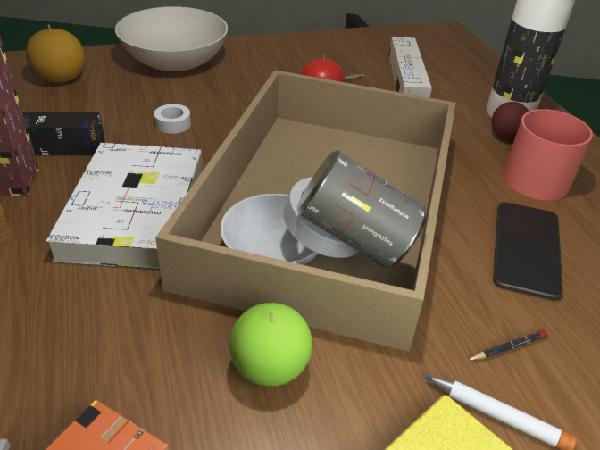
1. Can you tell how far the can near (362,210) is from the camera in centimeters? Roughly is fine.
55
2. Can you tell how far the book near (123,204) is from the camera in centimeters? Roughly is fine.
68
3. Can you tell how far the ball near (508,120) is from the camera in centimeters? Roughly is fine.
85
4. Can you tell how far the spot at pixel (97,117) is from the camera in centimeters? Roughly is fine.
79
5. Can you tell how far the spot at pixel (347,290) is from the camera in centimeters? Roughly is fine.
55
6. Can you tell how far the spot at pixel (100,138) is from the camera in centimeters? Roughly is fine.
80
